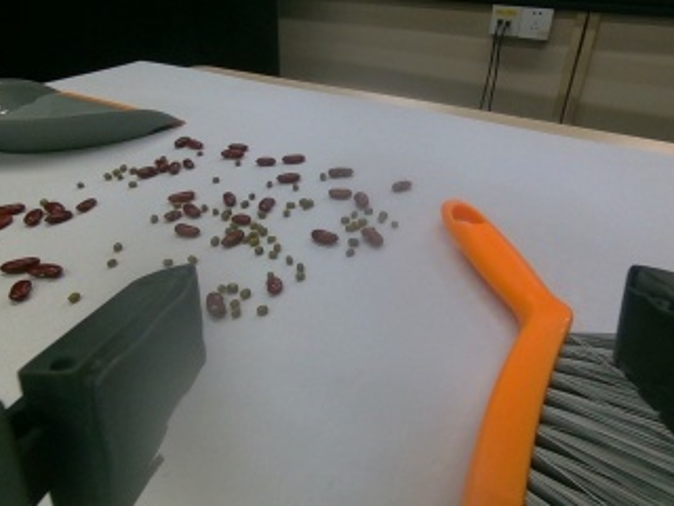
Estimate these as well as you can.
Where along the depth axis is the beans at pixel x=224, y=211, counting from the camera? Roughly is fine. Looks like 280 mm.
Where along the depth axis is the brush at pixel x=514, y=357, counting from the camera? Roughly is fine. Looks like 169 mm.
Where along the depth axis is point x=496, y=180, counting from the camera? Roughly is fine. Looks like 317 mm.
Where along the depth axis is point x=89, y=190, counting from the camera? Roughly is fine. Looks like 316 mm.
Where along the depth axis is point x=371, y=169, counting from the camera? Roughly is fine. Looks like 336 mm.
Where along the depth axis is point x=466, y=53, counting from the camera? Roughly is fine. Looks like 1376 mm.
